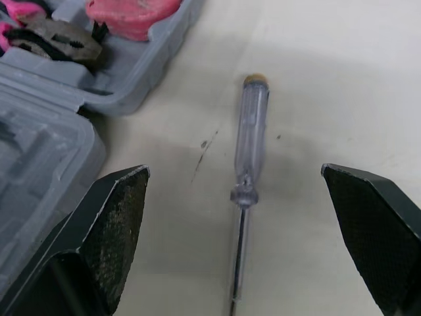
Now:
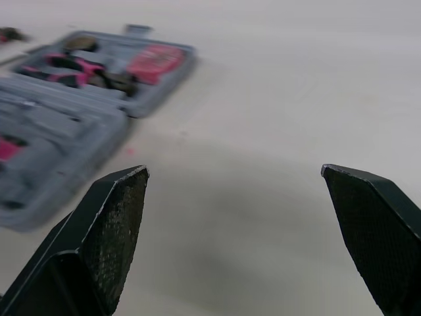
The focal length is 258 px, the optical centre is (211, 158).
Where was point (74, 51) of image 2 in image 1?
out of view
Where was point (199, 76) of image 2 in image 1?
[218, 19]
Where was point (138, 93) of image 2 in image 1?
[113, 66]
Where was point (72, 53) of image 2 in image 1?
out of view
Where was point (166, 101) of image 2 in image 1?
[165, 77]
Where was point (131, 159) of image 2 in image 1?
hidden
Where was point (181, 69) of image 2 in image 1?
[187, 10]
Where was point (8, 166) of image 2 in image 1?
out of view
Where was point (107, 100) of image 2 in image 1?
[57, 91]
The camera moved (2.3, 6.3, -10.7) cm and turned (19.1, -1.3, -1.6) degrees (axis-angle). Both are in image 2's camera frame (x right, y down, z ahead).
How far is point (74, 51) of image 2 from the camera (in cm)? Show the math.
Same point in image 1: out of view, so can't triangulate
Depth by eye: about 32.3 cm
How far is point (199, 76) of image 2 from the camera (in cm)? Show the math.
Same point in image 1: (218, 19)
Lens distortion: small
Without the rotation = (218, 19) rotated by (-19.1, 1.3, 1.6) degrees = (225, 116)
Disparity in y = 116 - 76 = 40 px
Pixels from centre = 116 - 158 = -42 px
Depth = (focal length * move down - pixels from centre * move ahead) / disparity = (258 * 6.3 - (-42) * (-10.7)) / 40 = (1625.4 - 449.4) / 40 = 1176 / 40 = 29.4 cm
